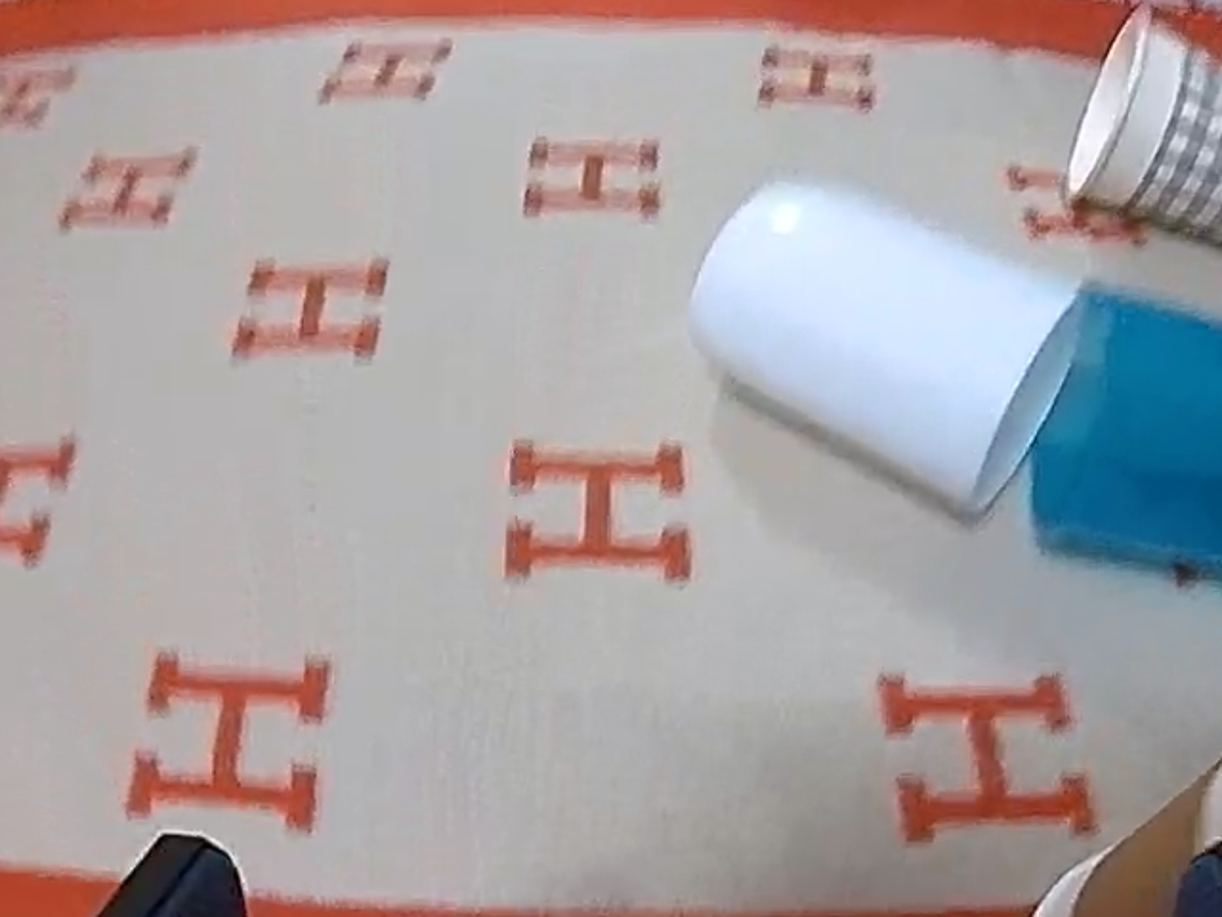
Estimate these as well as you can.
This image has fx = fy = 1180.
Looking at the white cup seen at x=917, y=348, how wide is it? Roughly is fine. Tell me briefly.

About 0.06 meters across.

